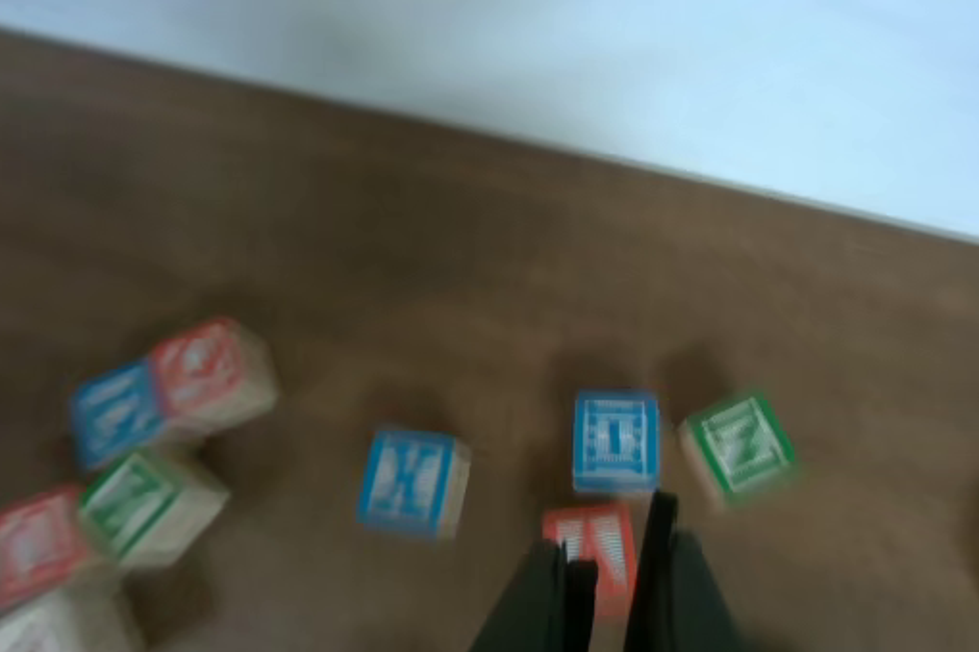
The side of the image the green cube at (x=735, y=441) must move toward to reach the red-printed block at (x=33, y=545) is the left.
The answer for where the green cube at (x=735, y=441) is vertically in the image relative to the red-printed block at (x=33, y=545) is up.
